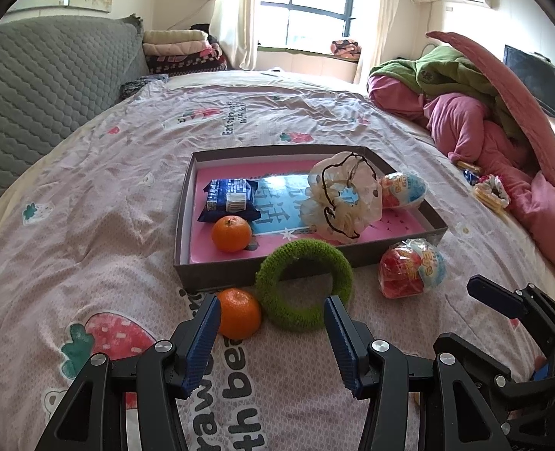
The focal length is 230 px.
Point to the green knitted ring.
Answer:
(303,284)

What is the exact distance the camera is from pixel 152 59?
126.3 cm

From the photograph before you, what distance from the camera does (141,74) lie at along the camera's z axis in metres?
1.176

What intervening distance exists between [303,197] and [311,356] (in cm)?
19.9

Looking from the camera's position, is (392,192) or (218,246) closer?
(218,246)

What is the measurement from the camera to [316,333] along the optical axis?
0.172m

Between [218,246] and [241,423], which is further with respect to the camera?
[218,246]

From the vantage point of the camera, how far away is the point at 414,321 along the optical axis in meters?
0.178

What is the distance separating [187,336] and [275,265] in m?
0.098

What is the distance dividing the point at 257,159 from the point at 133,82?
46.32 inches

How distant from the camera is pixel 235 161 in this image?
361mm

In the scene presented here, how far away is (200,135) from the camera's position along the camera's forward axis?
44.5 cm

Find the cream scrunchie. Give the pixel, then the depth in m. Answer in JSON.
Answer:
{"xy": [341, 197], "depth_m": 0.251}

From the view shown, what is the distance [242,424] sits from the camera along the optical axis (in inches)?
4.54

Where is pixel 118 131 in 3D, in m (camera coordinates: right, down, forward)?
(-0.395, -0.242, 0.456)

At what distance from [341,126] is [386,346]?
23.03 inches

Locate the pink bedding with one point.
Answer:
(524, 191)

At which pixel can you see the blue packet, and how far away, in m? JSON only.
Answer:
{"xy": [232, 199], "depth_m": 0.255}

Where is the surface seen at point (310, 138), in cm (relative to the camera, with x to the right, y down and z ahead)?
(7.0, -18.8, 47.9)

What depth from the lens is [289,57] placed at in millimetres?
2300

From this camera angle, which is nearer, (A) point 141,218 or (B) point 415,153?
(A) point 141,218
